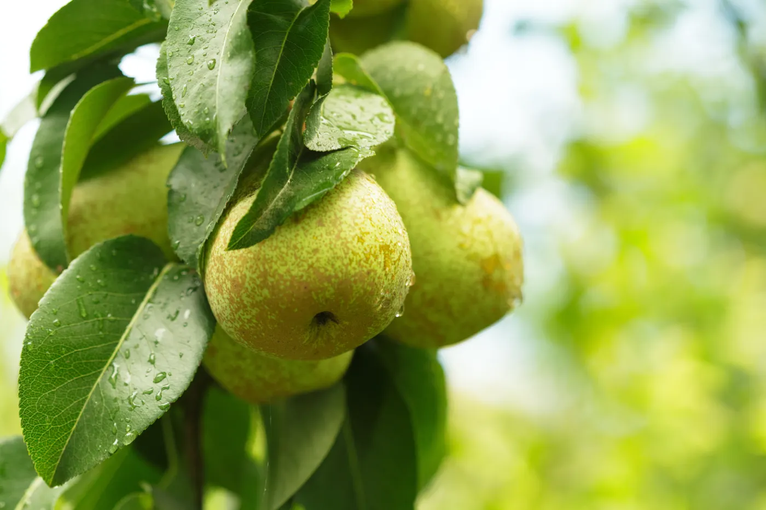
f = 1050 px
<question>What's the distance from my viewpoint to the green pear near (313, 274)? (Unit: centimetres)</question>
<answer>The depth is 33.5 centimetres.</answer>
<question>How far is the green leaf near (108, 353) from me, looking through this camera? (Unit: centimetres)</question>
<answer>I'd say 36.7 centimetres.</answer>
<question>What distance separates the point at (117, 427) from the camera? (Unit: centimetres)</question>
<answer>35.0 centimetres from the camera.</answer>
